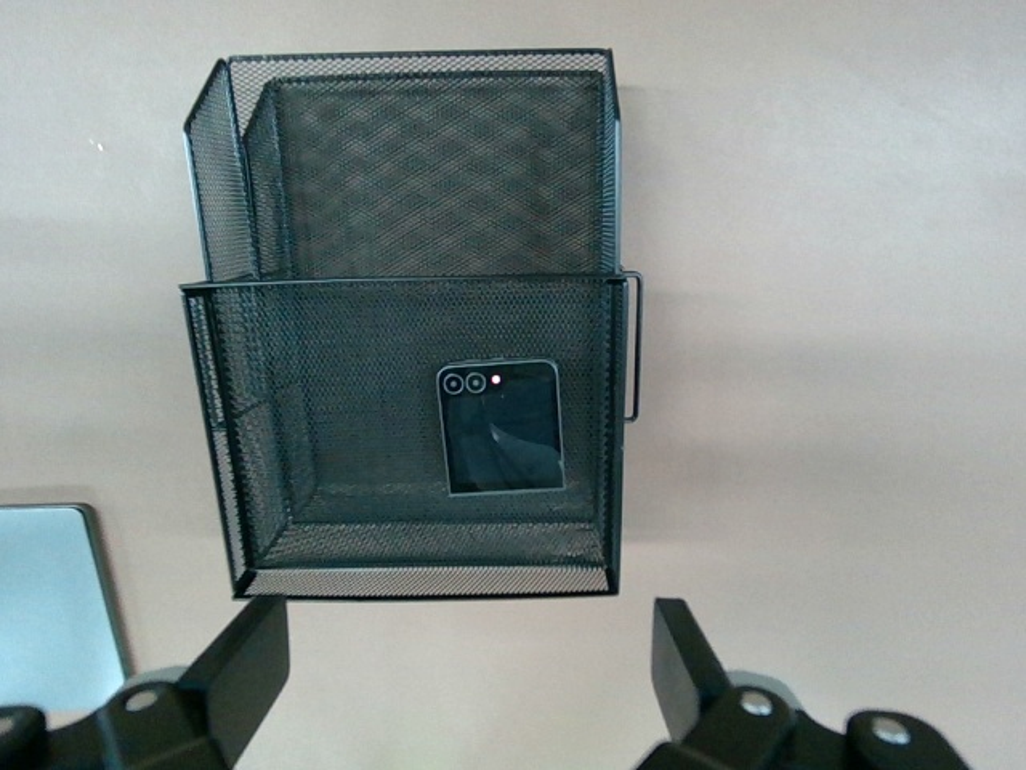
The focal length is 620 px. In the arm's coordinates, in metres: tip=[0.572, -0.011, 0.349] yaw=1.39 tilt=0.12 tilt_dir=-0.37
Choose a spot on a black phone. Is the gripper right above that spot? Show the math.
Black phone: pixel (497, 405)
Where the gripper would land: (502, 404)
Error right in the picture: about -0.003 m
Error up in the picture: about 0.000 m
Picture right, in the arm's axes = (cos(yaw), sin(yaw)) = (cos(1.39), sin(1.39)) = (0.180, 0.984)
Picture up, in the arm's axes = (-sin(yaw), cos(yaw)) = (-0.984, 0.180)
Move = error right * picture right + error up * picture up = -0.003 * (0.180, 0.984) + 0.000 * (-0.984, 0.180) = (-0.001, -0.003) m
New position = tip + move = (0.572, -0.011) + (-0.001, -0.003) = (0.571, -0.014) m
Distance to move = sqrt((-0.001)^2 + (-0.003)^2) = 0.003 m
Lined up (within 0.02 m)? 0.003 < 0.02, so yes
